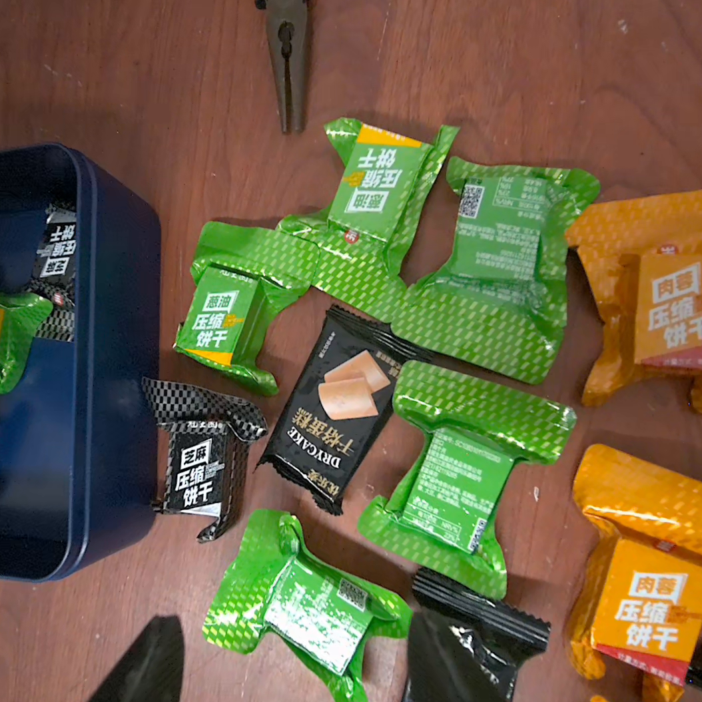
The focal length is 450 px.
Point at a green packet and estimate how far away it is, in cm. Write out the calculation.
Pixel: (490, 427)
Opposite edges: (419, 563), (494, 383)
Apparent size = sqrt((494 - 419)**2 + (563 - 383)**2) = 195 px
Physical size ~ 7.6 cm
Distance from the camera = focal length * physical size / apparent size = 450 * 7.6 / 195 = 17.5 cm
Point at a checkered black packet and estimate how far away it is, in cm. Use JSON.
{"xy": [215, 424], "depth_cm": 21.6}
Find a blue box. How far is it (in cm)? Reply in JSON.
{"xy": [55, 505], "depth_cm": 25.8}
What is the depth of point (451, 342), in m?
0.20
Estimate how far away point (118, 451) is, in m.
0.21
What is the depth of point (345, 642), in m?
0.19
